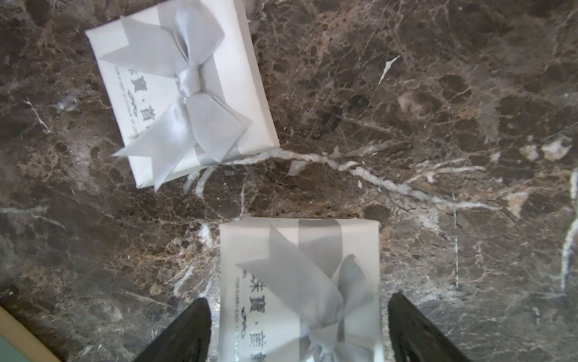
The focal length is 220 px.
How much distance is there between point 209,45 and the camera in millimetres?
100

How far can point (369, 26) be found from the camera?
12.9 centimetres

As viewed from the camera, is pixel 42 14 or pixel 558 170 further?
pixel 42 14

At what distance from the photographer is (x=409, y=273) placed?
141 mm

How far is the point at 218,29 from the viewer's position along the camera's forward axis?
0.325ft

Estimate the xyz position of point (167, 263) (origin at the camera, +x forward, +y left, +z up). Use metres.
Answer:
(0.156, 0.083, -0.053)

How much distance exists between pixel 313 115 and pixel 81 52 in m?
0.15

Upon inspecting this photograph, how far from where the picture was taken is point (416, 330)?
0.07 m

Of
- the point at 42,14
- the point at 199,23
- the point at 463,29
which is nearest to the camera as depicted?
the point at 199,23

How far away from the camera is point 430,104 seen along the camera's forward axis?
0.13 meters

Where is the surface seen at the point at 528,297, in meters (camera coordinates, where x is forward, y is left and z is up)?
(0.135, -0.154, -0.069)

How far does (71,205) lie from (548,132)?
1.015ft

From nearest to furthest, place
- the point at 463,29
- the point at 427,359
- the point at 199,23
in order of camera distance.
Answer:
1. the point at 427,359
2. the point at 199,23
3. the point at 463,29

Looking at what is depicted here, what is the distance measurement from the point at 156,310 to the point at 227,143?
0.13m

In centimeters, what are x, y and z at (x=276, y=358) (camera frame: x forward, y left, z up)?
(9.5, 0.5, -7.1)

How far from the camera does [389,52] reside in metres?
0.13

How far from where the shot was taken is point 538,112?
0.12m

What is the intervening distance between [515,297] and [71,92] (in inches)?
12.37

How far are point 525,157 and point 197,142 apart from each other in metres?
0.19

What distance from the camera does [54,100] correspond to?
0.15 meters

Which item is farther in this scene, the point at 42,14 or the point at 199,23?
the point at 42,14

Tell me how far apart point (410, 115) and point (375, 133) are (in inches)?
0.91

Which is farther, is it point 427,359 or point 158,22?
point 158,22
